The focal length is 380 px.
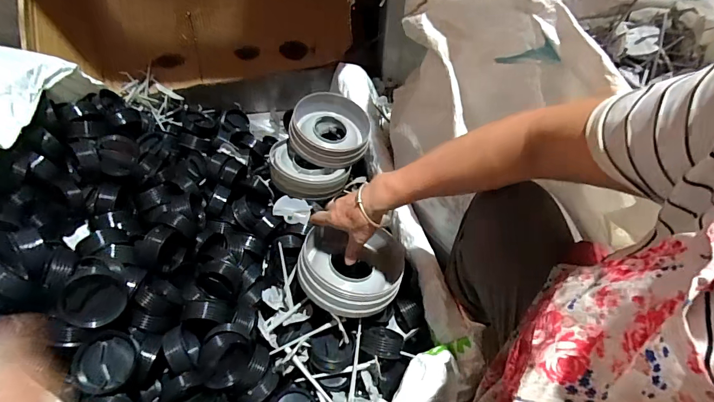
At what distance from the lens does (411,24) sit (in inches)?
24.88

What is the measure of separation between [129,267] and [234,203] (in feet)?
0.691

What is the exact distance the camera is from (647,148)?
10.28 inches

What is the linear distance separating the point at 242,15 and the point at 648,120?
108.9cm

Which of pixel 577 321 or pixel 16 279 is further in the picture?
pixel 16 279

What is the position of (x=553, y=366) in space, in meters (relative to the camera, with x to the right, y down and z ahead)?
(0.129, 0.108, 0.250)

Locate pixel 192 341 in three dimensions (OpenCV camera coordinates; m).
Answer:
(-0.242, 0.207, 0.562)

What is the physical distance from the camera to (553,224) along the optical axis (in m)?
0.458

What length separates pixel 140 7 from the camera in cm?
103.0

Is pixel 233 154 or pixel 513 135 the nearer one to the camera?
pixel 513 135

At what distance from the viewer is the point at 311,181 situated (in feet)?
2.381

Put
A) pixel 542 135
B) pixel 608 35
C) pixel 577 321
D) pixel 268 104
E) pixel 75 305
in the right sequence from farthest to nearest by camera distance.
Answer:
1. pixel 268 104
2. pixel 608 35
3. pixel 75 305
4. pixel 542 135
5. pixel 577 321

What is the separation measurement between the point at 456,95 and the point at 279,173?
1.138ft

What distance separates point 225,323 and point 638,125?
526 mm

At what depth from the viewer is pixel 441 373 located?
491 millimetres

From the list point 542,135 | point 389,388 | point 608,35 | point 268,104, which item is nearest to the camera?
point 542,135

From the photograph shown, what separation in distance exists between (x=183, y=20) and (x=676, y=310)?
46.82 inches

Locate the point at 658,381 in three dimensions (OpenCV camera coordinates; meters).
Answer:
(0.149, 0.089, 0.189)

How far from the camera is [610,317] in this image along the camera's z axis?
0.772 feet

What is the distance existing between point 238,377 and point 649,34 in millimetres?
855

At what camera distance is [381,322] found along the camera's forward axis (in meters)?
0.607

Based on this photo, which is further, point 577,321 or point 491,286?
point 491,286

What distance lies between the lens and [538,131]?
35.0cm
